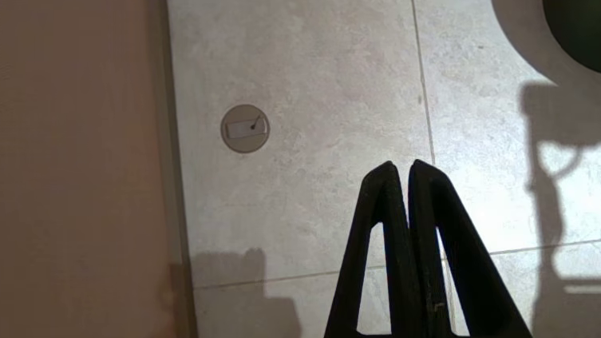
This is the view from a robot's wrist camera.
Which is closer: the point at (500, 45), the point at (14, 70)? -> the point at (14, 70)
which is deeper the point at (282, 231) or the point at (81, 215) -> the point at (282, 231)
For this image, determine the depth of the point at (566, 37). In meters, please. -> 0.598 m
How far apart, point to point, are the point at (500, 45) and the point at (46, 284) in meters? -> 0.547 m
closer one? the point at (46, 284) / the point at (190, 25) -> the point at (46, 284)
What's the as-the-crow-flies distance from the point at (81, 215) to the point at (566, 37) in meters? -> 0.552 m
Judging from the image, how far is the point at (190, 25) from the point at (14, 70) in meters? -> 0.336 m
